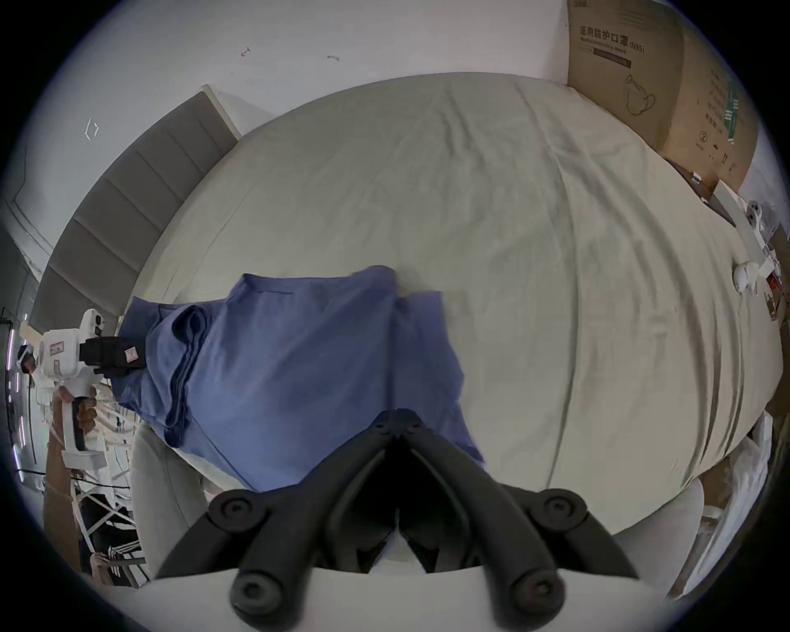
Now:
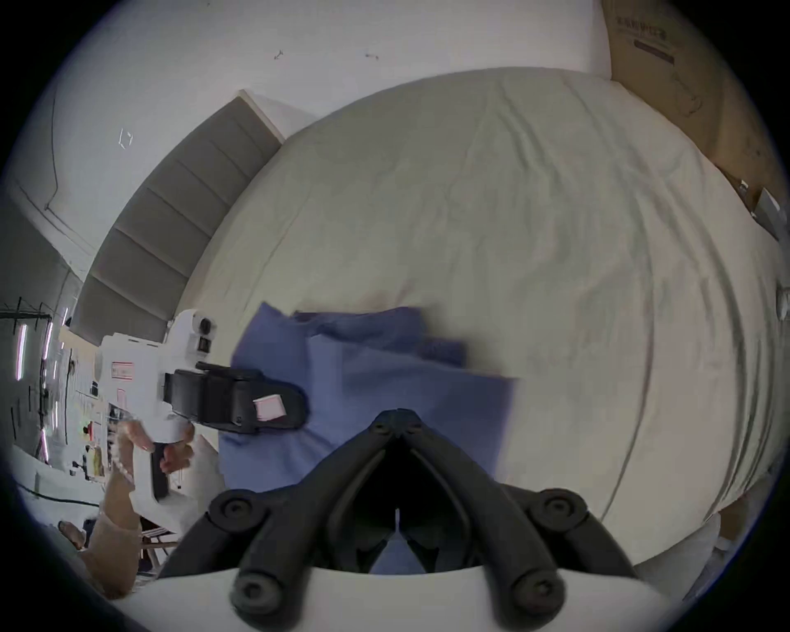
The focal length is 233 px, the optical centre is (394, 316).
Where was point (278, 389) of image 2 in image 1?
moved
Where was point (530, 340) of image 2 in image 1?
[438, 296]
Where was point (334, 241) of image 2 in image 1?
[269, 224]
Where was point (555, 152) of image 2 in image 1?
[484, 140]
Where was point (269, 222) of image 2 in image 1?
[216, 213]
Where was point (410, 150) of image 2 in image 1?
[349, 143]
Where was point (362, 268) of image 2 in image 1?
[289, 245]
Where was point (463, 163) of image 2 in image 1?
[394, 152]
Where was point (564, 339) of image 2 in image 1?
[475, 294]
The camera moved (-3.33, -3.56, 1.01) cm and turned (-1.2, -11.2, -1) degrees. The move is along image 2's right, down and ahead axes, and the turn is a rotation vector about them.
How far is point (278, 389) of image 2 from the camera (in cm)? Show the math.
Match in image 1: it moved, so can't triangulate
Depth ≈ 18.5 cm
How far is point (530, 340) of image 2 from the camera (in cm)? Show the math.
Match in image 1: (438, 296)
Lens distortion: too large to triangulate
Depth ≈ 15.3 cm
